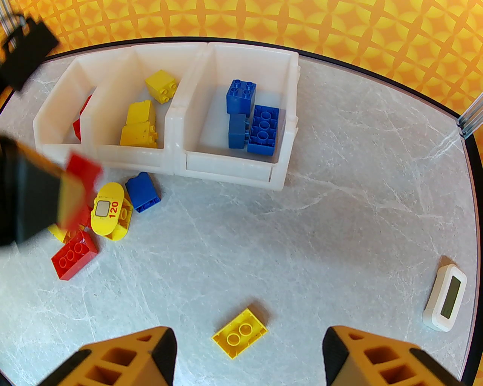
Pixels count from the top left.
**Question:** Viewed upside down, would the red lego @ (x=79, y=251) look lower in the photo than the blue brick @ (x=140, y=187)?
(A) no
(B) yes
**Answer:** A

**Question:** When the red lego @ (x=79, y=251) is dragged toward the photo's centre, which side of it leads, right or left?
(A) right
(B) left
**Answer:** A

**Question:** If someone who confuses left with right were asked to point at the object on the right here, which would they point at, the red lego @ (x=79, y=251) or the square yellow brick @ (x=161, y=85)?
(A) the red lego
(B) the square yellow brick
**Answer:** A

